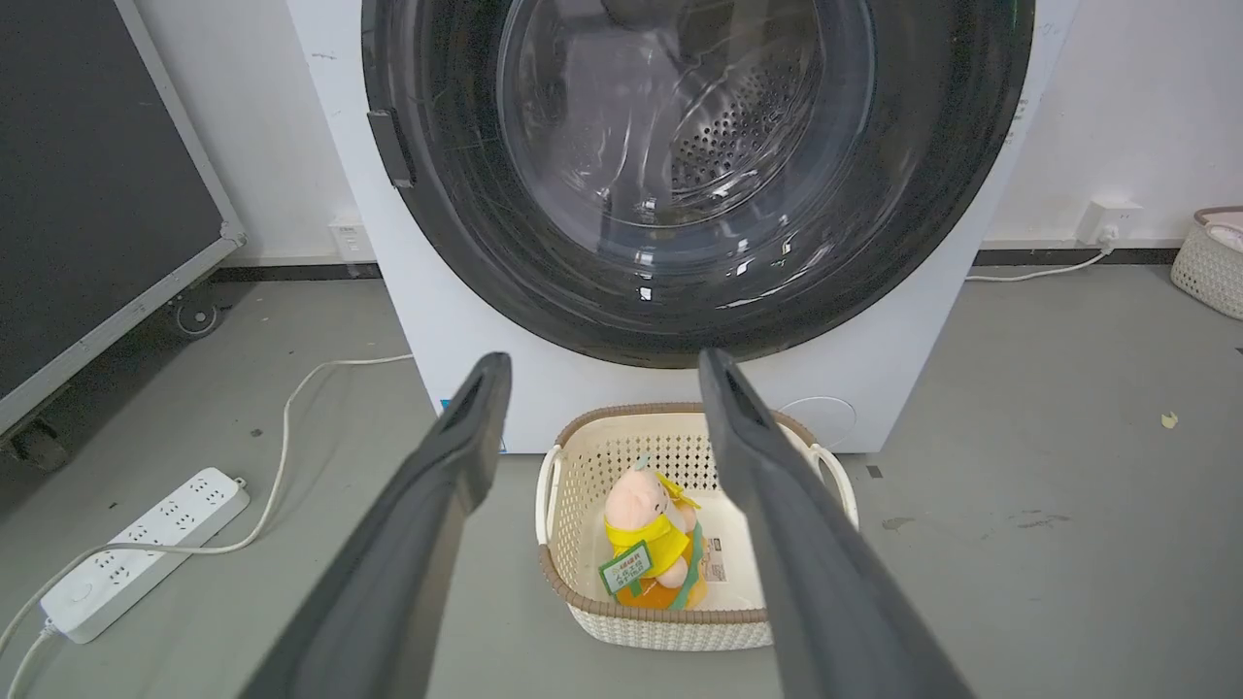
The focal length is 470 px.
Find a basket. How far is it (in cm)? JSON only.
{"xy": [657, 430], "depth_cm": 59.1}
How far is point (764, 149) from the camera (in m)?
0.45
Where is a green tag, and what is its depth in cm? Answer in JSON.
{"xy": [627, 566], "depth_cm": 44.8}
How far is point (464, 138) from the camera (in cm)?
40.2
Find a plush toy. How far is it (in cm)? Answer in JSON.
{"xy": [649, 511], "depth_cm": 47.4}
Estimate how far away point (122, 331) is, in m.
0.82
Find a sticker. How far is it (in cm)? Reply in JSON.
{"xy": [714, 559], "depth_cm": 57.3}
